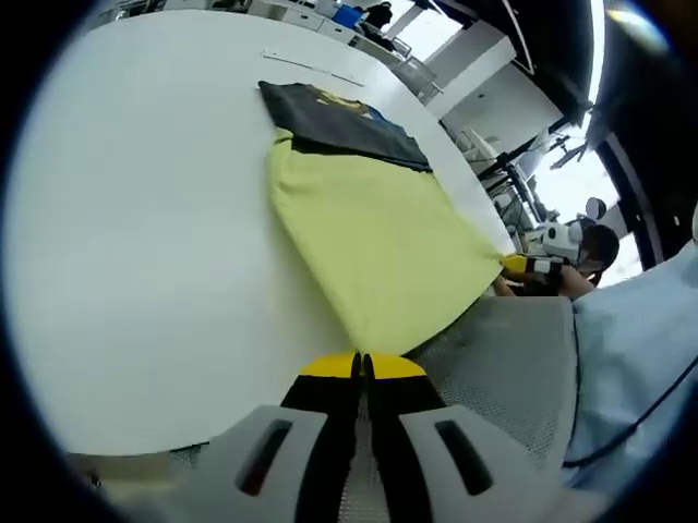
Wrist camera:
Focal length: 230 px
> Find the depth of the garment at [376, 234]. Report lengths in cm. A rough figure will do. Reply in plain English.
The distance between the lens and the garment at [376, 234] is 24 cm.
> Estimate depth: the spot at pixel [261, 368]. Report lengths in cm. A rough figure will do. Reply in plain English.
In this image, the depth of the spot at pixel [261, 368] is roughly 13 cm.
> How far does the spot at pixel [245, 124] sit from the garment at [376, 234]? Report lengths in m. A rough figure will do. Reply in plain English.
The distance from the garment at [376, 234] to the spot at pixel [245, 124] is 0.20 m.
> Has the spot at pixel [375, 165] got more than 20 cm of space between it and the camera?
yep
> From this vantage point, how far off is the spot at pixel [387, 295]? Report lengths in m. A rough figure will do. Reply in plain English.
The distance between the lens and the spot at pixel [387, 295] is 0.20 m.
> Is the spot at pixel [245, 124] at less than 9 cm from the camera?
nope
